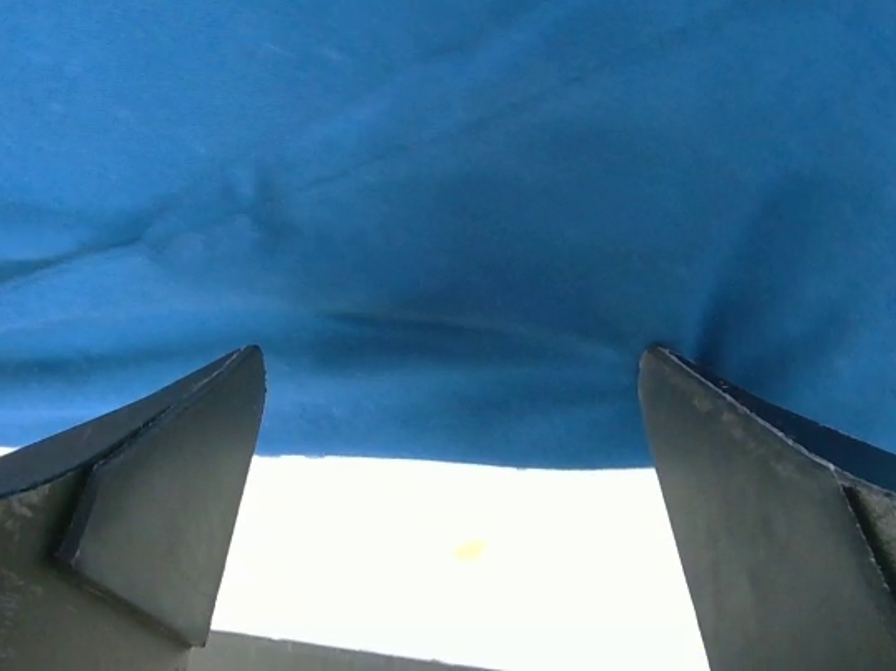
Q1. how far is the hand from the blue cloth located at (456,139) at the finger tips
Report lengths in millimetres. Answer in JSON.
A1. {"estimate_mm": 50}

